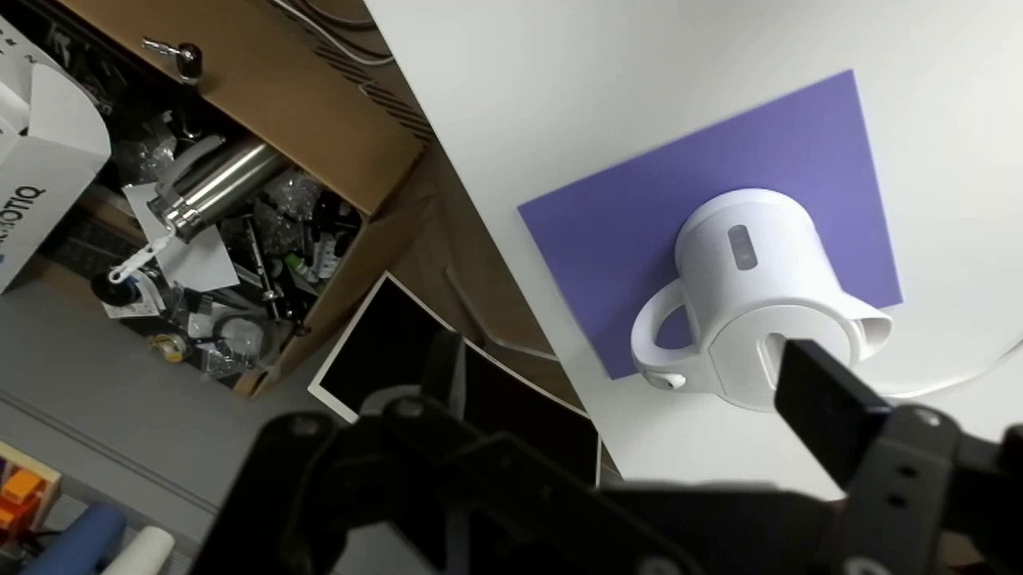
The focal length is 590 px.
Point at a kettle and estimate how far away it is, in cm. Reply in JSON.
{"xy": [762, 296], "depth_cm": 44.0}
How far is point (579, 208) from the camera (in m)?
0.614
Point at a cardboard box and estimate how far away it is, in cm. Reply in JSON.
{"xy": [268, 85], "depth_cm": 95.0}
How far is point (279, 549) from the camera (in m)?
0.079
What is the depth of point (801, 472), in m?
0.773
